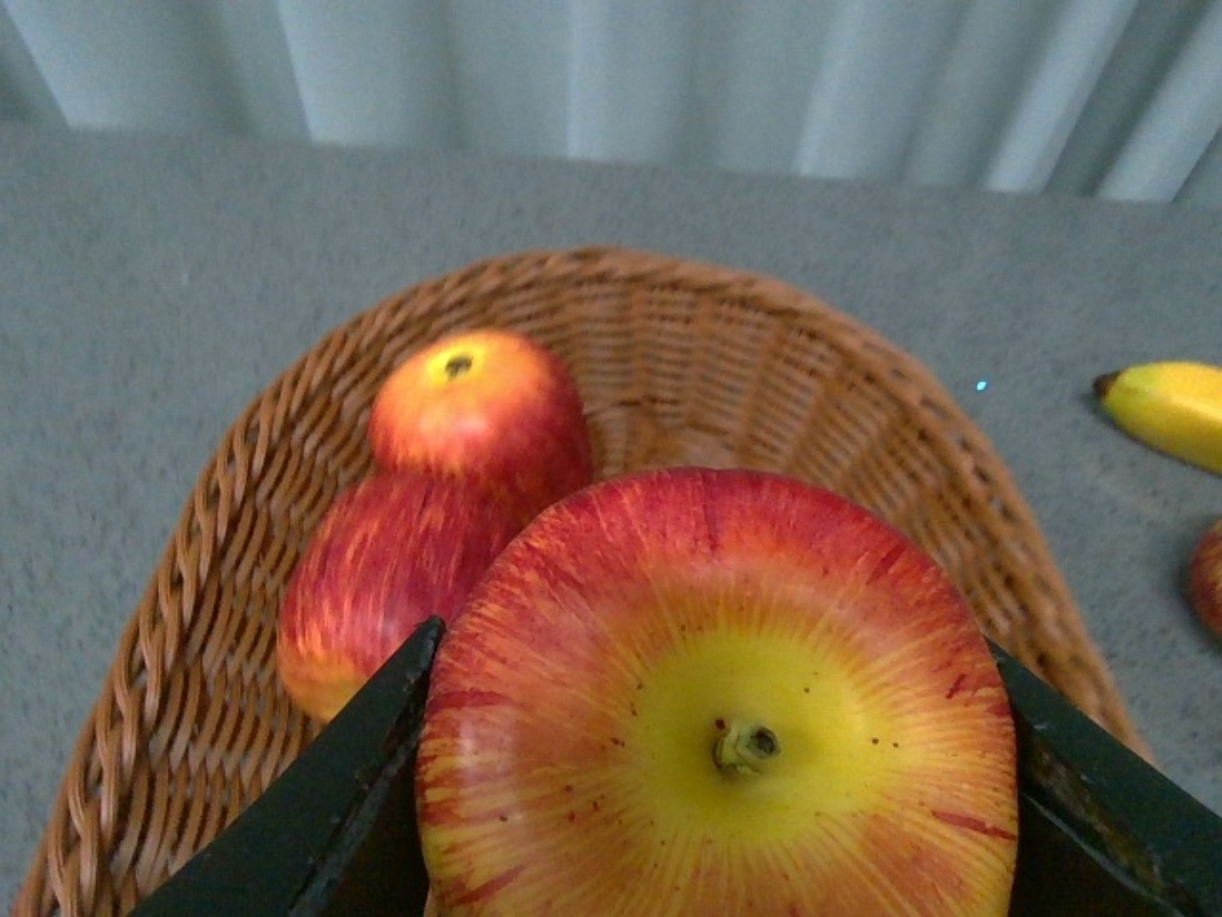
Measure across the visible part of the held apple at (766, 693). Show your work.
True size ≈ 5.6 cm
Edges: (430, 693), (1003, 693)
Apparent size = 1003 - 430 = 573 px
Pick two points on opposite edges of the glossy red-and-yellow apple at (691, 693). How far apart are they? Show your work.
True size ≈ 5.7 cm
Edges: (430, 693), (1005, 693)
Apparent size = 1005 - 430 = 575 px
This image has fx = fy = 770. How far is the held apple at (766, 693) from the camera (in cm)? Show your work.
Depth = focal length × true size / apparent size = 770 × 5.6 / 573 = 7.5 cm
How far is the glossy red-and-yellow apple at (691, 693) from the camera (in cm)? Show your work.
Depth = focal length × true size / apparent size = 770 × 5.7 / 575 = 7.6 cm
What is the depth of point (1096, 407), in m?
0.346
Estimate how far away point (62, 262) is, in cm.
38.1
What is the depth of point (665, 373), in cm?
29.8
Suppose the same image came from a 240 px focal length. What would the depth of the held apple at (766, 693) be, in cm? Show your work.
Depth = focal length × true size / apparent size = 240 × 5.6 / 573 = 2.3 cm
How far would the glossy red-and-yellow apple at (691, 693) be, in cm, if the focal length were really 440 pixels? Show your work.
Depth = focal length × true size / apparent size = 440 × 5.7 / 575 = 4.4 cm
